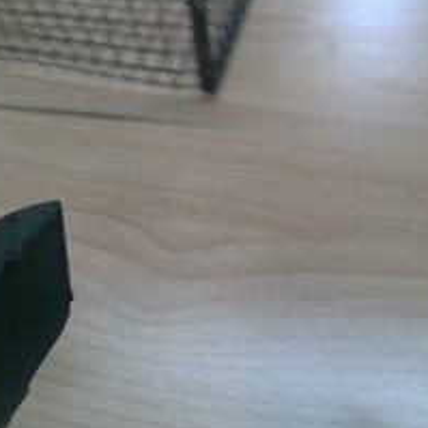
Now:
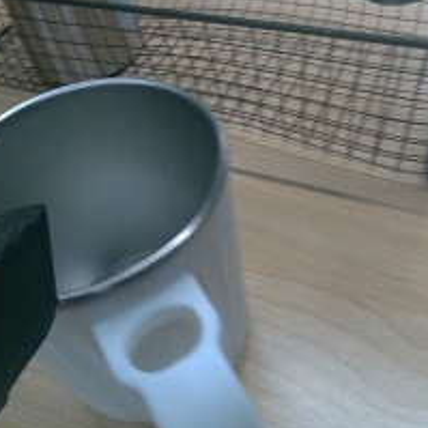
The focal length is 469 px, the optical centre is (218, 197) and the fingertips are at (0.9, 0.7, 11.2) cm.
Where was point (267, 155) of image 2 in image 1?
[47, 89]
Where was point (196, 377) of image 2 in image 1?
out of view
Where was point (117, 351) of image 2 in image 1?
out of view
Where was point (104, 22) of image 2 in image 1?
out of view
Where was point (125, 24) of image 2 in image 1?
out of view
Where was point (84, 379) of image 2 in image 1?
out of view
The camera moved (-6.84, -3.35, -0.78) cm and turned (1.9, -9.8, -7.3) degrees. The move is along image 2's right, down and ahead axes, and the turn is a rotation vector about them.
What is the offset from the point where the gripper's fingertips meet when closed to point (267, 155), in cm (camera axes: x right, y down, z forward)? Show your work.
Same point in image 1: (47, 89)
Lens distortion: small
Corrected for the turn = (47, 89) rotated by (-1.9, 9.8, 7.3) degrees = (147, 95)
Disparity in x = 147 − 267 = -120 px
Pixels from centre = 147 − 218 = -71 px
Depth = (focal length × move right − pixels from centre × move ahead) ÷ disparity = (469 × (-6.84) − (-71) × (-0.78)) ÷ (-120) = (-3207.96 − 55.38) ÷ (-120) = -3263.34 ÷ (-120) = 27.2 cm
Right of the camera = (x − centre x) × depth ÷ focal length = (267 − 218) × 27.2 ÷ 469 = 2.8 cm
Down from the camera = (y − centre y) × depth ÷ focal length = (155 − 197) × 27.2 ÷ 469 = -2.4 cm
Offset = (right, down, depth) − fingertips = (2.8, -2.4, 27.2) − (0.9, 0.7, 11.2) = (1.9, -3.1, 16.0) cm
Is that point where the fingertips would close? no
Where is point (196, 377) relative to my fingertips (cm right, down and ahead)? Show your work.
Same point in image 1: out of view, so can't triangulate
Depth ≈ 10.4 cm
Right of the camera = (x − centre x) × depth ÷ focal length = (196 − 218) × 10.4 ÷ 469 = -0.5 cm
Down from the camera = (y − centre y) × depth ÷ focal length = (377 − 197) × 10.4 ÷ 469 = 4.0 cm
Offset = (right, down, depth) − fingertips = (-0.5, 4.0, 10.4) − (0.9, 0.7, 11.2) = (-1.4, 3.3, -0.8) cm
Is that point where the fingertips would close? no
